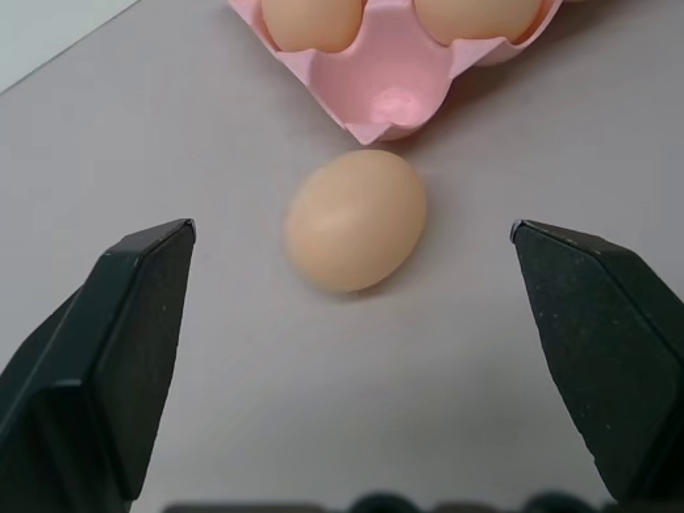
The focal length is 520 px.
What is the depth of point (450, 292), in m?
0.14
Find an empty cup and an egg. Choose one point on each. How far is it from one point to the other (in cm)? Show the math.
Empty cup: at (391, 103), depth ≈ 19.3 cm
Egg: at (355, 221), depth ≈ 14.3 cm
Gap across the image ≈ 4.7 cm
Depth gap = 19.3 - 14.3 = 5.0 cm
Distance = √(gap across the image² + depth gap²) = √(4.7² + 5.0²) = 6.9 cm
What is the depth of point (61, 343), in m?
0.06
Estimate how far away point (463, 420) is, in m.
0.12
